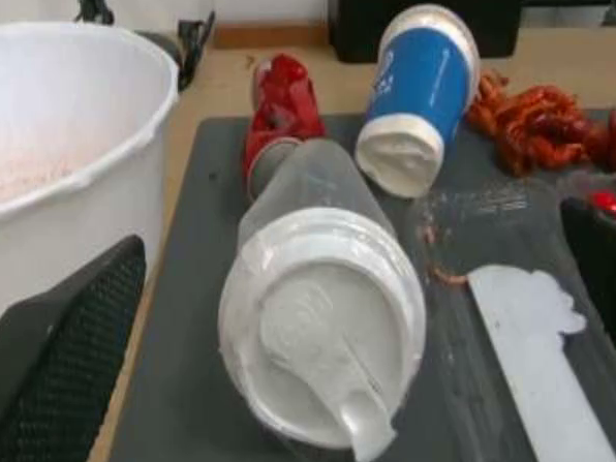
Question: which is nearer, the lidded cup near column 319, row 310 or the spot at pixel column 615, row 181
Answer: lidded cup near column 319, row 310

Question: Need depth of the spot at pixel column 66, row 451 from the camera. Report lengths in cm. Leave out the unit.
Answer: 8.5

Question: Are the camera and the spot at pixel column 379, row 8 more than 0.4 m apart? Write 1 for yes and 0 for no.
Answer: 1

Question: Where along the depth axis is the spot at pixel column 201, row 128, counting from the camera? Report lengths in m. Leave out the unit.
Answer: 0.484

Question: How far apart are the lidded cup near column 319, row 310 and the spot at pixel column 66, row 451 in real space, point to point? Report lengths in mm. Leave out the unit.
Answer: 134

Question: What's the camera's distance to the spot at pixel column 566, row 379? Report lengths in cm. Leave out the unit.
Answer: 26.5

